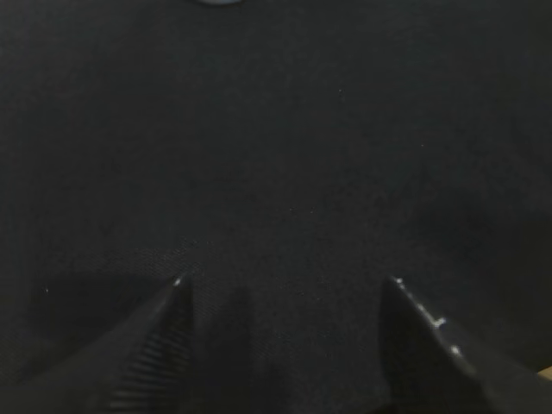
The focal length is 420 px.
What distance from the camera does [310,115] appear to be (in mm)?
337

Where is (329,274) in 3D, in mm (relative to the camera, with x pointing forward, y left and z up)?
(275, -35, -53)

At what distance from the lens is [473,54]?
36.9 centimetres

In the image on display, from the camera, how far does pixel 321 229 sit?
29.0 cm

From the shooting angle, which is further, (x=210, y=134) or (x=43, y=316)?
(x=210, y=134)

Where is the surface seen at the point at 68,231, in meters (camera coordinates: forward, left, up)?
(0.287, 0.139, -0.026)

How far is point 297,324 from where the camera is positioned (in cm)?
26.0

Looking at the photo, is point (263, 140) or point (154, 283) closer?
point (154, 283)

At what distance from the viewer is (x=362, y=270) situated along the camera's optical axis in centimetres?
27.7

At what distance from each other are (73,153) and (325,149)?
18.8 centimetres

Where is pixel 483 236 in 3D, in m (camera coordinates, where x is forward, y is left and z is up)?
(0.290, -0.140, -0.030)

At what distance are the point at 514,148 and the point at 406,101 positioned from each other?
8.7 cm

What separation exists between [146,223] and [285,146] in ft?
0.38

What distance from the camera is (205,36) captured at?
37.7 centimetres

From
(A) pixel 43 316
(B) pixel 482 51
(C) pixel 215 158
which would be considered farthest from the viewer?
(B) pixel 482 51

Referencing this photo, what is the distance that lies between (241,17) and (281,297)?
0.851ft

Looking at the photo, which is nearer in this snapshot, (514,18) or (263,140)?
(263,140)

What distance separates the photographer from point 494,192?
30.6cm

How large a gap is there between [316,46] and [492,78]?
0.492ft

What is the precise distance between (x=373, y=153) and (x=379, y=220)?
0.180ft

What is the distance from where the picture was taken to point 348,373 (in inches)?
9.74

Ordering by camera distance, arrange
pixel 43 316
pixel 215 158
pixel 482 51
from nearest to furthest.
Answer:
pixel 43 316 → pixel 215 158 → pixel 482 51

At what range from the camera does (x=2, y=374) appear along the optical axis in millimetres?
245
